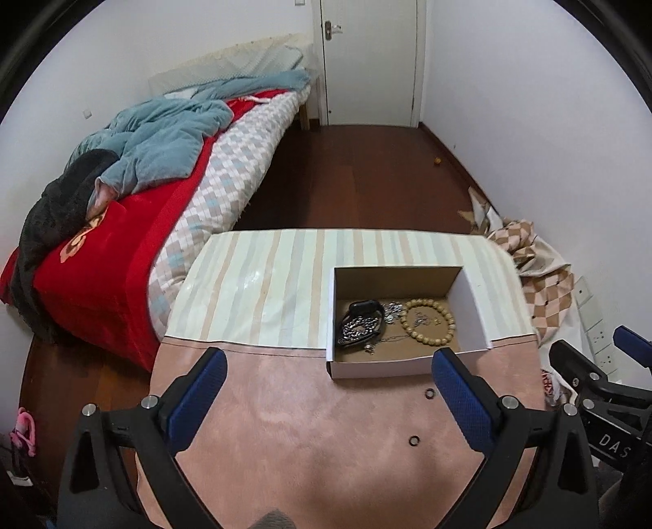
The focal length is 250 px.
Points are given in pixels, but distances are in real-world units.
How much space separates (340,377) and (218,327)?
7.26 inches

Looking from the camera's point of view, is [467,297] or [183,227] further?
[183,227]

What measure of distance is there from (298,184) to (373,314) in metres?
1.188

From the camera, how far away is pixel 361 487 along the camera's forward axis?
197mm

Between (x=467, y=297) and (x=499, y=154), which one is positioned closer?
(x=467, y=297)

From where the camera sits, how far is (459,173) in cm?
138.9

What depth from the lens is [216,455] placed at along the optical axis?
0.217m

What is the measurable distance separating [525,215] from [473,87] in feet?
2.729

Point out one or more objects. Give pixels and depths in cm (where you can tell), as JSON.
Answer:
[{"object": "silver chain", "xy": [361, 324]}, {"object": "wooden bead bracelet", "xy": [428, 322]}, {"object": "pink cloth", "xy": [310, 427], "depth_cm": 24.5}, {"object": "bed", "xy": [122, 212], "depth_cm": 45.2}, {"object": "open white cardboard box", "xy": [471, 304], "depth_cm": 26.7}, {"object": "striped cover", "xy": [265, 281], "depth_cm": 37.4}]

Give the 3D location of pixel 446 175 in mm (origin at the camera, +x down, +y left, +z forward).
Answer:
(-647, -767, 1389)

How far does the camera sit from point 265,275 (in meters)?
0.381

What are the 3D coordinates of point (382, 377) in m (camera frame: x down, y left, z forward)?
(0.122, -0.066, 0.278)

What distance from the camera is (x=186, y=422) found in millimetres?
64

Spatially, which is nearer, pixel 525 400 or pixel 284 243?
pixel 525 400

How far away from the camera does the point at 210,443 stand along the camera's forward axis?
22.7 centimetres

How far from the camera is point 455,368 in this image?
0.086 m

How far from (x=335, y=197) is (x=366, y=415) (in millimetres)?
1143

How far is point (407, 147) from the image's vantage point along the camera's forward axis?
1.653 m
